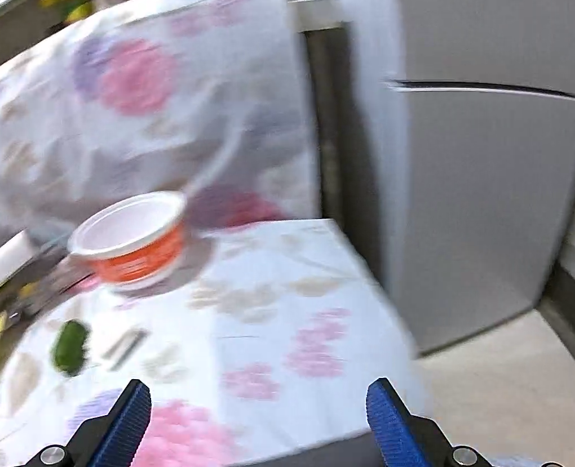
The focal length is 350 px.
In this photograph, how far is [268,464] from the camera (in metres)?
0.190

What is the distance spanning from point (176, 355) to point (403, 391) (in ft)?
0.642

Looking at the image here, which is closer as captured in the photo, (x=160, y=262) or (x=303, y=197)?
(x=160, y=262)

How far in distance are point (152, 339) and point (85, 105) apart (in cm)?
31.5

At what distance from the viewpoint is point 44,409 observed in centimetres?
23.4

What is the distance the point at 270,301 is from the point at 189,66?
30.3 centimetres

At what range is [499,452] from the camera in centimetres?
51.7

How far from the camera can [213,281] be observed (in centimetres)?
37.3

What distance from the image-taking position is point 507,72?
42.3cm

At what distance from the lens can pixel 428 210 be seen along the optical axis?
52.4 cm

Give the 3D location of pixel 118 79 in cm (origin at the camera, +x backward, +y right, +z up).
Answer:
(-38.1, -20.9, 20.9)

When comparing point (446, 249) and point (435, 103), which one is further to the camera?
point (446, 249)

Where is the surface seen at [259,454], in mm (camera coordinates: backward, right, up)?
(-196, -17, -145)

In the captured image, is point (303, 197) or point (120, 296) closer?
point (120, 296)

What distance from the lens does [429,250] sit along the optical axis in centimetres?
57.2

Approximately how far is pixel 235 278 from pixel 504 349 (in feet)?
2.453

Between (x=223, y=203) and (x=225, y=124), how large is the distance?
0.366ft

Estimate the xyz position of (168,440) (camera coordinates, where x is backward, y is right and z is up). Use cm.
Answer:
(-21.1, -8.7, -15.0)

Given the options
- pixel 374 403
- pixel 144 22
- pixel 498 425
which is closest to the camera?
pixel 374 403

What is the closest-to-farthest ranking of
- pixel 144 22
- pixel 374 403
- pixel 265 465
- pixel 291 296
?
pixel 374 403 → pixel 265 465 → pixel 291 296 → pixel 144 22

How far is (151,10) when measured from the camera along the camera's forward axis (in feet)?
1.202

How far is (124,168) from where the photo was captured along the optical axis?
1.370 feet

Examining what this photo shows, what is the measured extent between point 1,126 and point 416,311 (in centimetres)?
78.6
